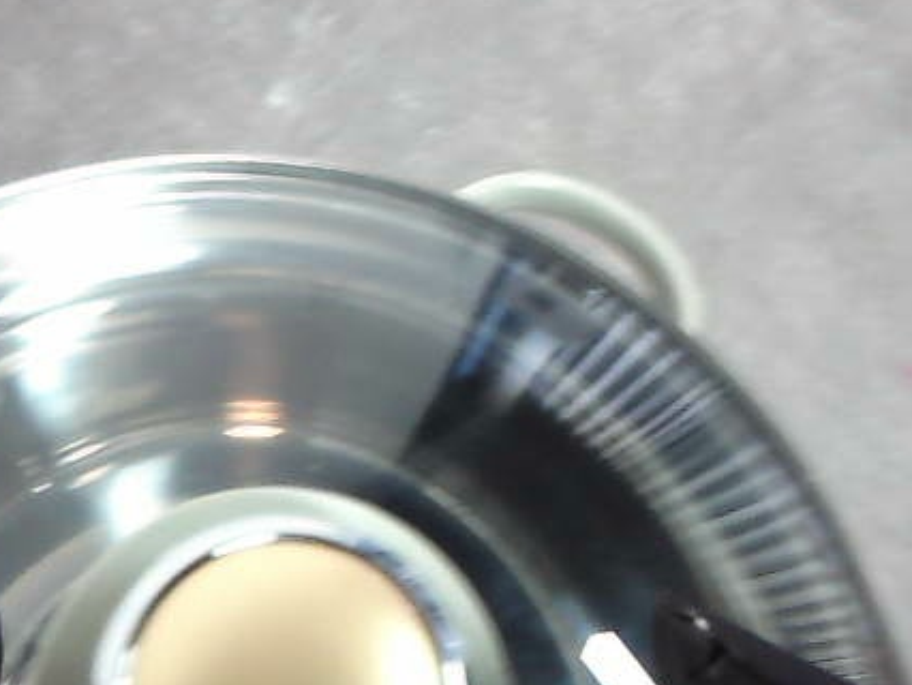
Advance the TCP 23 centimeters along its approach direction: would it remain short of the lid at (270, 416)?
No
